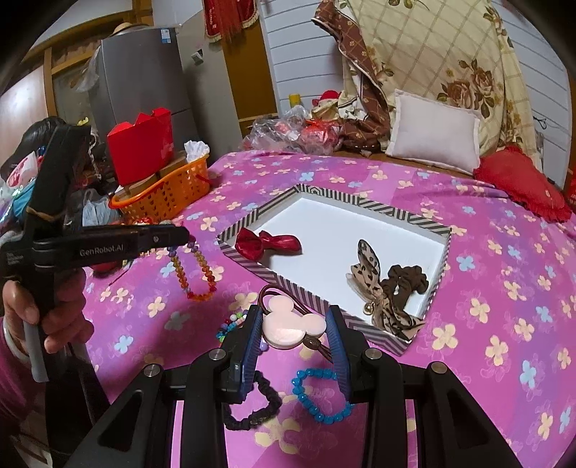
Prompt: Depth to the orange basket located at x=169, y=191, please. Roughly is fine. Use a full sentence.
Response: The z-distance from the camera to the orange basket located at x=169, y=191 is 52 centimeters.

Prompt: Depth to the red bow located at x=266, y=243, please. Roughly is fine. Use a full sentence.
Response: The z-distance from the camera to the red bow located at x=266, y=243 is 34 centimeters.

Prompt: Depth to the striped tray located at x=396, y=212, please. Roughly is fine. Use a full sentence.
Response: The z-distance from the camera to the striped tray located at x=396, y=212 is 35 centimeters.

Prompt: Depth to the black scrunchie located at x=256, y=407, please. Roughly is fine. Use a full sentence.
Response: The z-distance from the camera to the black scrunchie located at x=256, y=407 is 19 centimeters.

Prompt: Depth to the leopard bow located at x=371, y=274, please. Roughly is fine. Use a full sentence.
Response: The z-distance from the camera to the leopard bow located at x=371, y=274 is 26 centimeters.

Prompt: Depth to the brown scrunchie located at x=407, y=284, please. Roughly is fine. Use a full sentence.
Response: The z-distance from the camera to the brown scrunchie located at x=407, y=284 is 24 centimeters.

